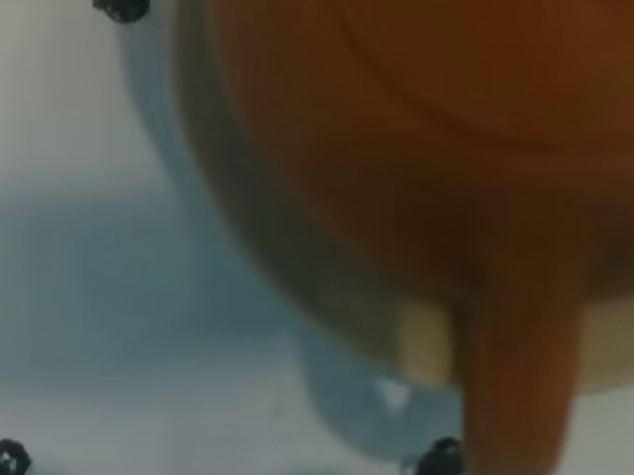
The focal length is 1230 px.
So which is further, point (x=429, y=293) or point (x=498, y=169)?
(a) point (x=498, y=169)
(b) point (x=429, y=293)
(b) point (x=429, y=293)

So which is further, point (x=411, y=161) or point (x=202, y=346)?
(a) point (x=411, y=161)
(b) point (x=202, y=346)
(b) point (x=202, y=346)

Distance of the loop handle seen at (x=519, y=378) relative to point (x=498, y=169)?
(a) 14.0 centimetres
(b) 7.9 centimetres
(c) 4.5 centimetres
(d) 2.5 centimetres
(d) 2.5 centimetres

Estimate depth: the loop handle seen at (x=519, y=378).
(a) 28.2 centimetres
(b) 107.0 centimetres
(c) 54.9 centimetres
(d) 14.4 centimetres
(d) 14.4 centimetres

